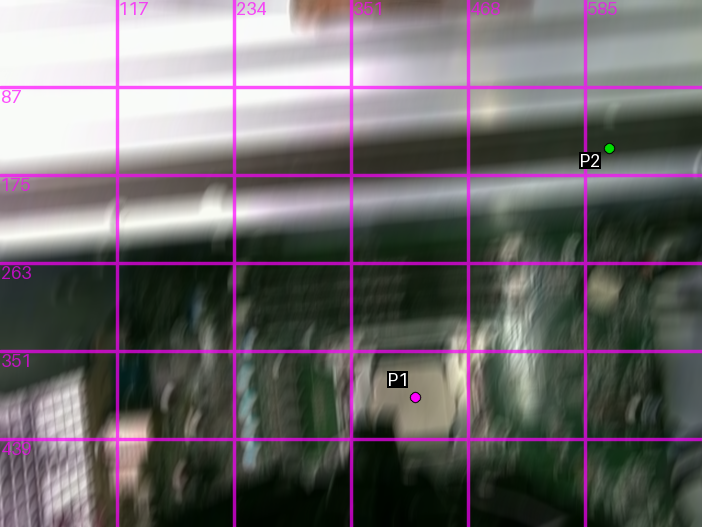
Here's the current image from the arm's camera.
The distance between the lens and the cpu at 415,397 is 0.238 m.
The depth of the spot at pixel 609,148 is 0.099 m.
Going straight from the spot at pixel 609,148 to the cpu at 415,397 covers 0.171 m.
